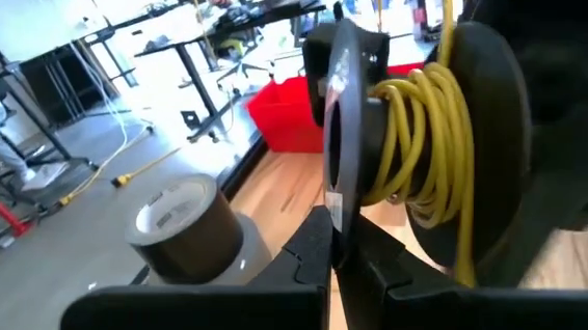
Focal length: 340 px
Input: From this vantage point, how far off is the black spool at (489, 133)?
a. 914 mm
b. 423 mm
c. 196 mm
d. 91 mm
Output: d
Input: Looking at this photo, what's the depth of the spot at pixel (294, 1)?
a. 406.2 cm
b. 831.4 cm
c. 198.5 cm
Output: c
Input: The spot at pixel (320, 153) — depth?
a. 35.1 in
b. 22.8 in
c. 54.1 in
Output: b
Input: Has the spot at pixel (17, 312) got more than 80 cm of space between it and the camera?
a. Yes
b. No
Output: a
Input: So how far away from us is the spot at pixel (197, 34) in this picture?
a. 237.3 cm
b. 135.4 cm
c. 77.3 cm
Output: a
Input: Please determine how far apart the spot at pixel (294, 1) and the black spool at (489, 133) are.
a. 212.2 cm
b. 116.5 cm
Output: a
